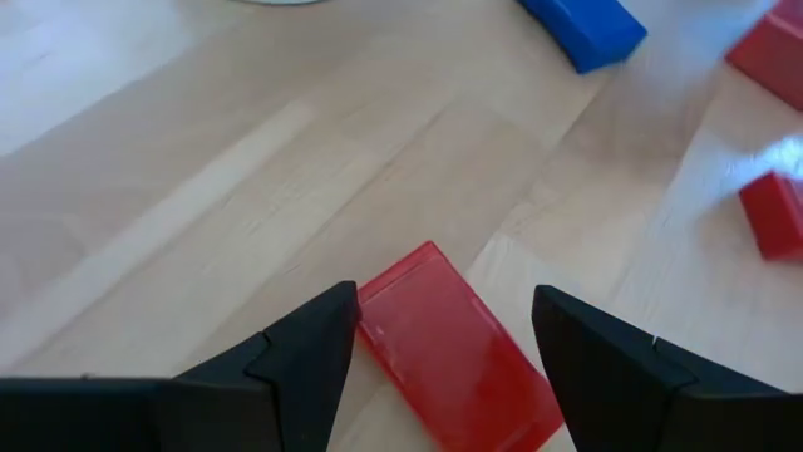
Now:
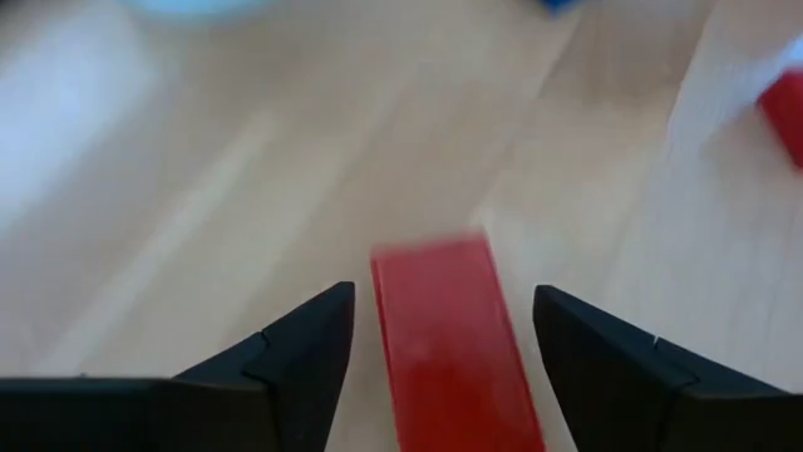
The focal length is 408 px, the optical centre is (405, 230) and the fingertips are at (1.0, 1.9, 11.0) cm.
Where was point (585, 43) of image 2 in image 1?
[604, 106]
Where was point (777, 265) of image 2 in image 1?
[742, 341]
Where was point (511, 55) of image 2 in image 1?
[539, 102]
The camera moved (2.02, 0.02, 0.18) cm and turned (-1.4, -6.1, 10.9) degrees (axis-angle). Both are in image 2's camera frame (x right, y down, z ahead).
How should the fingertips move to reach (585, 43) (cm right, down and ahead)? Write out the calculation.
Same point in image 1: (604, 106)
Lens distortion: small
Without the rotation = (604, 106) rotated by (1.4, 6.1, -10.9) degrees = (632, 45)
Parallax in x = 632 - 585 = 47 px
Pixels from centre = 632 - 405 = 227 px
Depth = (focal length × move right - pixels from centre × move ahead) / parallax = (408 × 2.02 - 227 × 0.18) / 47 = (824.16 - 40.86) / 47 = 783.3 / 47 = 16.7 cm
Right of the camera = (x - centre x) × depth / focal length = (585 - 405) × 16.7 / 408 = 7.4 cm
Down from the camera = (y - centre y) × depth / focal length = (43 - 230) × 16.7 / 408 = -7.7 cm
From the fingertips = (right, down, depth) - fingertips = (7.4, -7.7, 16.7) - (1.0, 1.9, 11.0) = (6.4, -9.6, 5.7) cm
If I closed now, would that point be between the fingertips? no
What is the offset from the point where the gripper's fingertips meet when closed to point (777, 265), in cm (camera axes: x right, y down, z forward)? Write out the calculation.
Same point in image 1: (742, 341)
Lens distortion: small
Without the rotation = (742, 341) rotated by (1.4, 6.1, -10.9) degrees = (837, 265)
Parallax in x = 837 - 777 = 60 px
Pixels from centre = 837 - 405 = 432 px
Depth = (focal length × move right - pixels from centre × move ahead) / parallax = (408 × 2.02 - 432 × 0.18) / 60 = (824.16 - 77.76) / 60 = 746.4 / 60 = 12.4 cm
Right of the camera ≈ 11.5 cm
Down from the camera ≈ 1.1 cm
From the fingertips = (right, down, depth) - fingertips = (11.5, 1.1, 12.4) - (1.0, 1.9, 11.0) = (10.5, -0.8, 1.4) cm
If I closed now, would that point be between the fingertips? no
